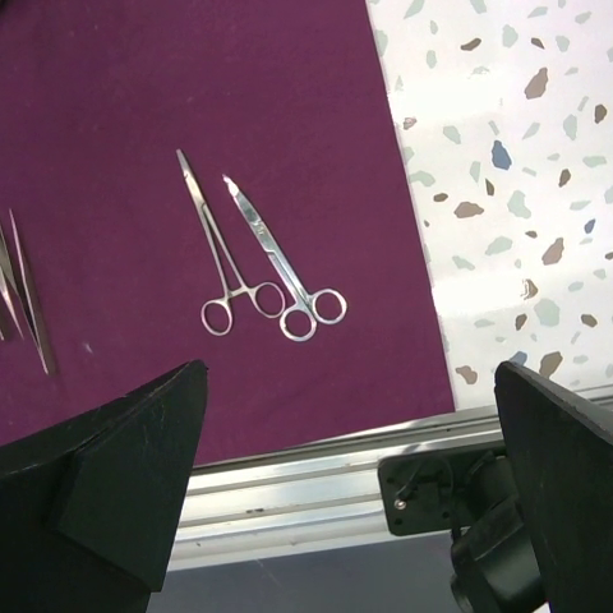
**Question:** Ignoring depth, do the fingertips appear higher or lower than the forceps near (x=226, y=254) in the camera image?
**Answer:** Lower.

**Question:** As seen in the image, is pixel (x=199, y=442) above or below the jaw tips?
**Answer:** Below.

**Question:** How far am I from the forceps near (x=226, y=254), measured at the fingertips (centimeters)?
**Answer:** 26 cm.

